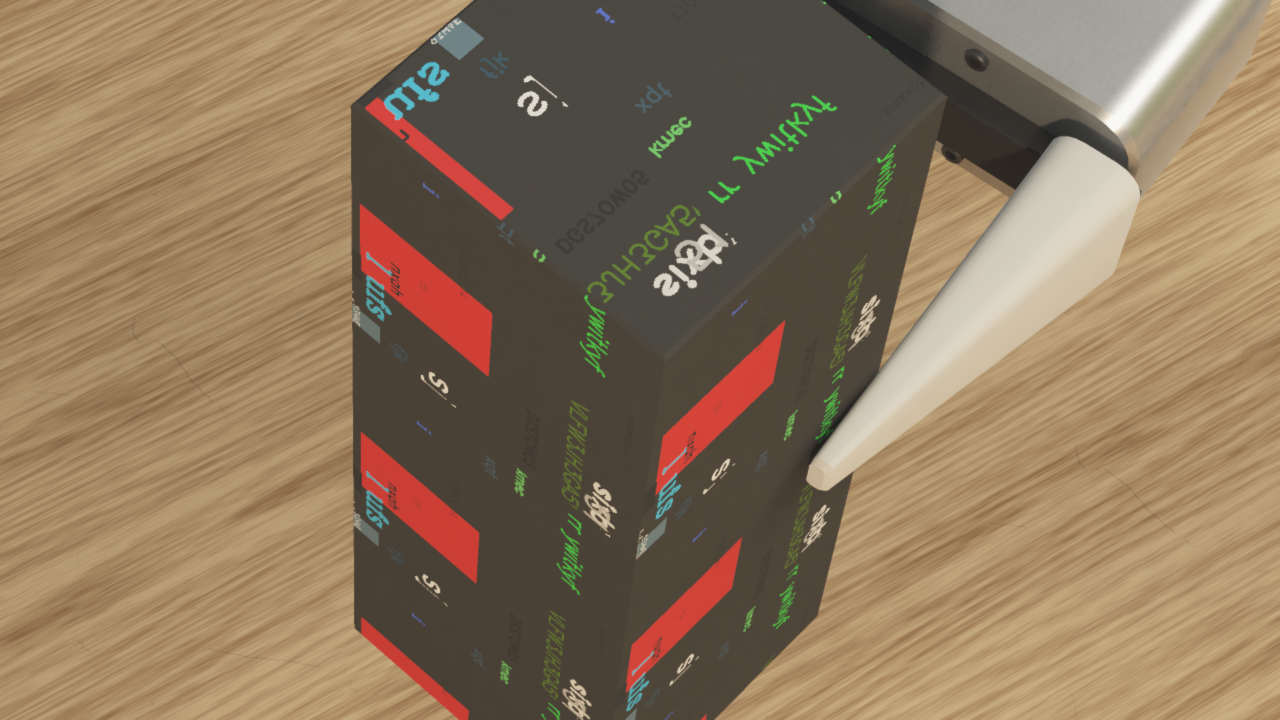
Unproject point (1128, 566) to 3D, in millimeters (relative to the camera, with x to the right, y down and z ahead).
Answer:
(140, 59, 1058)

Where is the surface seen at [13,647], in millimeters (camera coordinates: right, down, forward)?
(-176, 81, 1039)

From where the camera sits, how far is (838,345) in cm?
65.7

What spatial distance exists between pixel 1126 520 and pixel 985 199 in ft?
0.433

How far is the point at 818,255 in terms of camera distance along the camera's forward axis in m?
0.610

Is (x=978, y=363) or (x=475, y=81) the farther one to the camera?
(x=978, y=363)

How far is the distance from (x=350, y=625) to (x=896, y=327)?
0.195 metres

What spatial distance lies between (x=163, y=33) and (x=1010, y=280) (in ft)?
1.846

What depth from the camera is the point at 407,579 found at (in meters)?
0.733

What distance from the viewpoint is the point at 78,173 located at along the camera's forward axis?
3.807ft

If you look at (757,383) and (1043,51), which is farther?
(1043,51)

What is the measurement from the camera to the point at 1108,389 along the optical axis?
1.102 m

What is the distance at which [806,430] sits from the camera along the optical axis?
67.7 cm

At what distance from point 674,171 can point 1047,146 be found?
0.459 feet

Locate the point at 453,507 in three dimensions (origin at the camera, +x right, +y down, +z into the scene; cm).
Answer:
(-3.5, 2.7, 68.9)

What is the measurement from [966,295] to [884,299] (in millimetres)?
37

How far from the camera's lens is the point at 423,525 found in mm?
706

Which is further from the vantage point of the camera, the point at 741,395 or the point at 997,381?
the point at 997,381

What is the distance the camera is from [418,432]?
26.61 inches

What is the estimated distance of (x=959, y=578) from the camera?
1.055 m

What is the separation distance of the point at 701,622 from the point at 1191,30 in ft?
0.487

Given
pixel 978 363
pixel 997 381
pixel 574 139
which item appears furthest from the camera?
pixel 997 381

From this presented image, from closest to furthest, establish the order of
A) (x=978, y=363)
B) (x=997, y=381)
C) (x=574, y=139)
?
1. (x=574, y=139)
2. (x=978, y=363)
3. (x=997, y=381)
